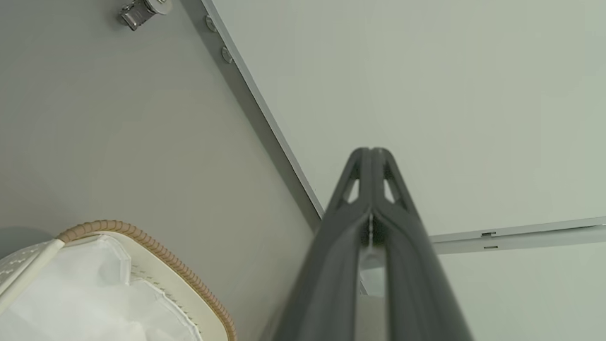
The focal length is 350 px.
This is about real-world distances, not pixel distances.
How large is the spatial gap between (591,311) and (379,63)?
3.166ft

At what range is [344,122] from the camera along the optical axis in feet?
2.574

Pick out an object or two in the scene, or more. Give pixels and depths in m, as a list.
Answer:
- basket (119, 233): 0.411 m

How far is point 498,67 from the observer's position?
58.8 cm

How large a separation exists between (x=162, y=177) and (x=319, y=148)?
0.356 metres

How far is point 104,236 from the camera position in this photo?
0.403m

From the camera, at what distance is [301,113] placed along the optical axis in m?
0.808

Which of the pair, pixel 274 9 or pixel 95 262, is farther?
pixel 274 9

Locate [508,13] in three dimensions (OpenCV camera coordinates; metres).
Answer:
(0.351, -0.273, 0.532)

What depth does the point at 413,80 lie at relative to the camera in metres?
0.676

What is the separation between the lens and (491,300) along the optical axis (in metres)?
0.978

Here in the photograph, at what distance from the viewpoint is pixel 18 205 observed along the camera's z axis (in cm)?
46.7

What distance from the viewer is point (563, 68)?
1.779ft

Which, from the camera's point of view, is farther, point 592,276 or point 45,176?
point 592,276

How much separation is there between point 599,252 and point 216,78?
3.411 feet

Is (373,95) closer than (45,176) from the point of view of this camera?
No

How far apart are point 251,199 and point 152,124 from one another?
28.3 centimetres

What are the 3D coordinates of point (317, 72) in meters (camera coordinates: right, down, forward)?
(0.033, -0.211, 0.737)
